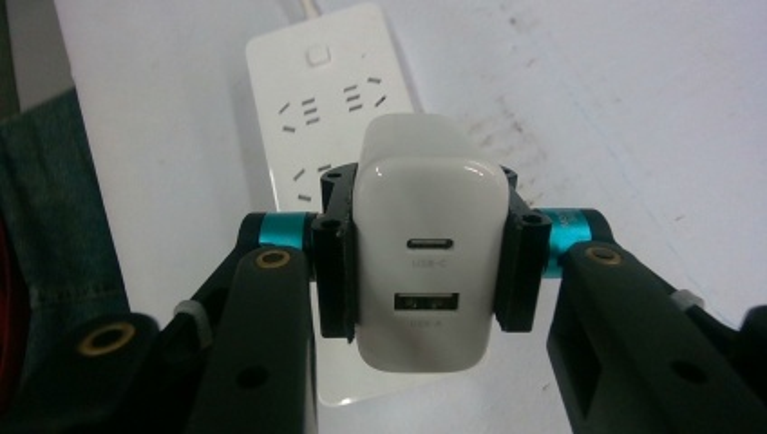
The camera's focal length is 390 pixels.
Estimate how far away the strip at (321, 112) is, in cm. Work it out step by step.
Actual size ≈ 8.6 cm
Edges: (261, 130), (407, 88)
Size in pixels = sqrt((407 - 261)^2 + (130 - 88)^2) = 152 px
Distance = focal length * actual size / size in pixels = 390 * 8.6 / 152 = 22.1 cm
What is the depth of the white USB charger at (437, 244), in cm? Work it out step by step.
Actual size ≈ 3.2 cm
Edges: (359, 244), (500, 244)
Size in pixels = 500 - 359 = 141 px
Distance = focal length * actual size / size in pixels = 390 * 3.2 / 141 = 8.9 cm
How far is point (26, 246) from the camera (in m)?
0.343
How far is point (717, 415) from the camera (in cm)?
4.6
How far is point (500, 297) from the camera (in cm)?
9.4
